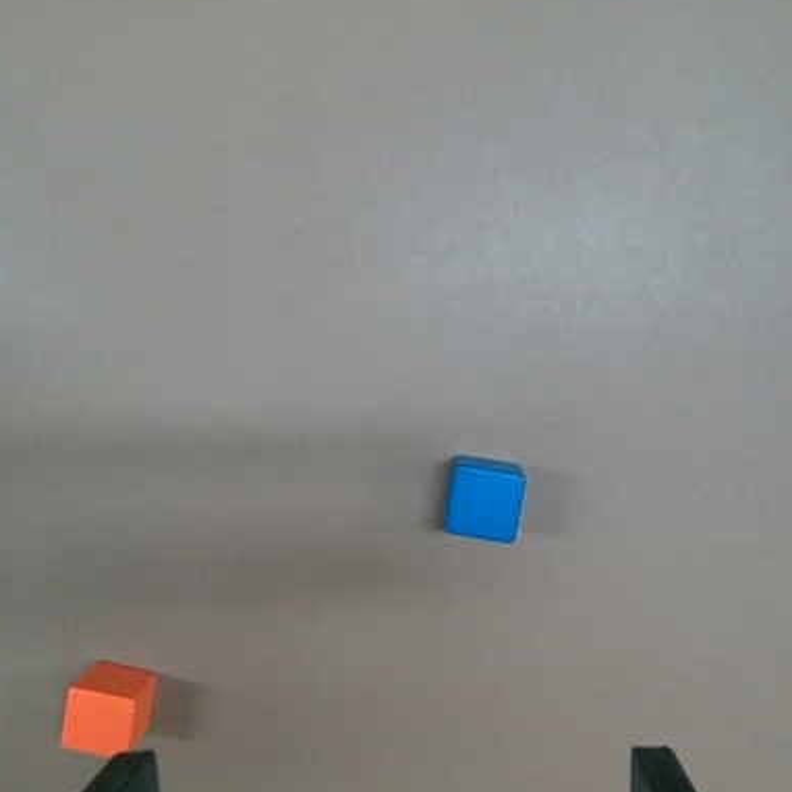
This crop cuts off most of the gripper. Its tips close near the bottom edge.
Prompt: does the blue block fall within 20 cm of gripper tips
Yes or no?
Response: no

